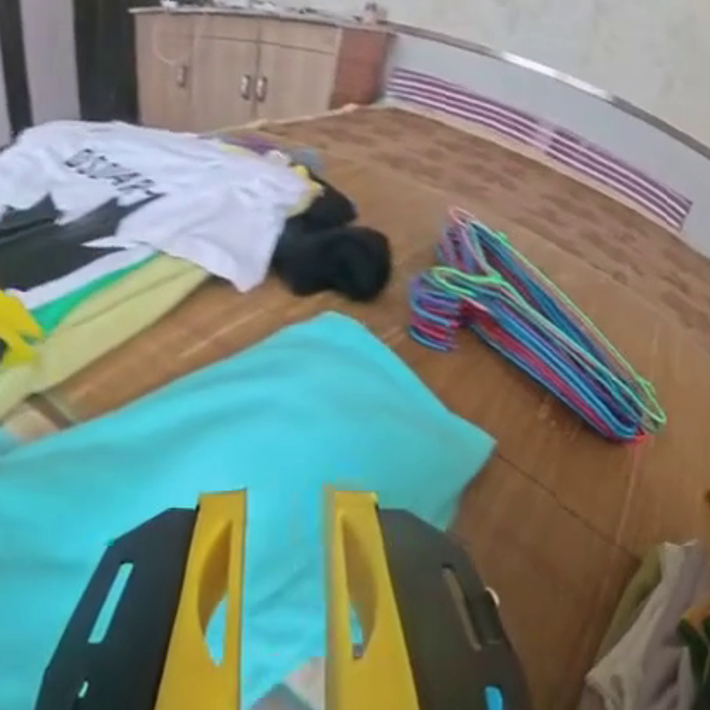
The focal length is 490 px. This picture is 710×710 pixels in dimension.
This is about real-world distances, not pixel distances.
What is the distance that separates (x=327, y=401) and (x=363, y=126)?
1622mm

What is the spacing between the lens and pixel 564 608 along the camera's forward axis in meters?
0.44

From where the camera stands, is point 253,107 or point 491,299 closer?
point 491,299

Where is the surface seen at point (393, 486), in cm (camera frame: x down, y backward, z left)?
(12.9, -47.3, -3.9)

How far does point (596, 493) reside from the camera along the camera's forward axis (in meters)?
0.59

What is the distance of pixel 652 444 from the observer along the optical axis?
2.305 ft

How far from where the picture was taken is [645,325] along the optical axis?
1047 millimetres

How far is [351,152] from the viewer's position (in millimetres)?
1516

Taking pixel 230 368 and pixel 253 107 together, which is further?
pixel 253 107

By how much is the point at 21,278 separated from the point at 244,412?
1.237 feet

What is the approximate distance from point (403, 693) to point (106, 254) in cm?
69.6

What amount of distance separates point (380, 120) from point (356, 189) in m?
0.96

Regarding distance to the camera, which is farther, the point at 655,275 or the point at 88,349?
the point at 655,275

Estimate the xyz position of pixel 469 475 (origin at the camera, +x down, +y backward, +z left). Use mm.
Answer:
(127, -517, -127)

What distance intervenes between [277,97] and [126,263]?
1865 millimetres

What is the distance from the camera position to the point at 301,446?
1.540 feet

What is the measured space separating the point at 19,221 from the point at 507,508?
2.731 feet

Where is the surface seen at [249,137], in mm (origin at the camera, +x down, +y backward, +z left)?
(-692, -1467, 303)

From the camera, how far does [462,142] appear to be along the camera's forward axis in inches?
77.70

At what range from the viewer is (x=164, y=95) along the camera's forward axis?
8.040 ft

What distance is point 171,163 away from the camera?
0.88 meters

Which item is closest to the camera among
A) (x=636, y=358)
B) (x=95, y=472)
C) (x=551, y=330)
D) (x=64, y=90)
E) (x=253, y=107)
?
(x=95, y=472)

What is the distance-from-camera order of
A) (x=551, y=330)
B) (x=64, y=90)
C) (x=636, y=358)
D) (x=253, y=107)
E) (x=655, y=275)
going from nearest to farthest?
(x=551, y=330), (x=636, y=358), (x=655, y=275), (x=253, y=107), (x=64, y=90)
